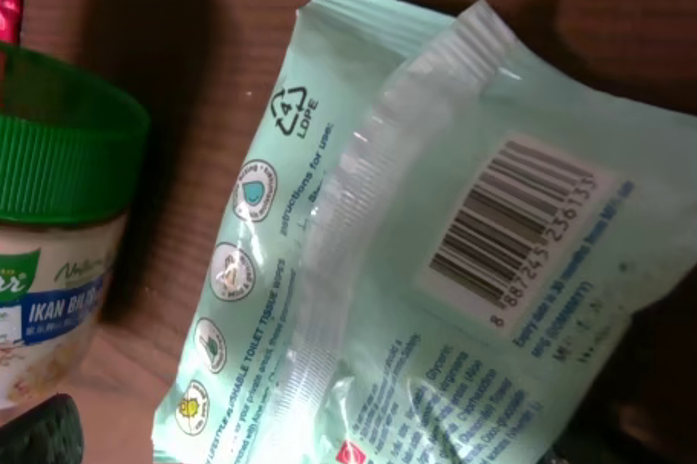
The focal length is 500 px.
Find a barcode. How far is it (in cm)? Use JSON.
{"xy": [532, 196], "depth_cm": 7.2}
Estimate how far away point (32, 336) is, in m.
0.125
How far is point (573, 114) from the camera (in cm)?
7.6
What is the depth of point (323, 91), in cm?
9.1
